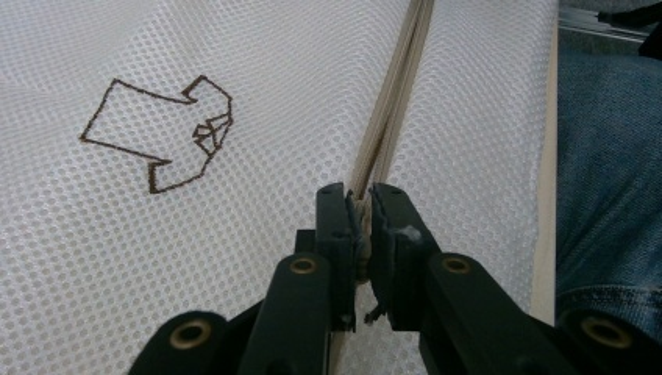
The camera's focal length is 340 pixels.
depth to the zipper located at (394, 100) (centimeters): 15.8
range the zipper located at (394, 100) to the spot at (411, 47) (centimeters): 3.5
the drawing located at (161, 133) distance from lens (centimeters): 15.6
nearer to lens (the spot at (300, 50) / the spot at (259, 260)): spot at (259, 260)
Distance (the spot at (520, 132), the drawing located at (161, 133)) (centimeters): 16.6
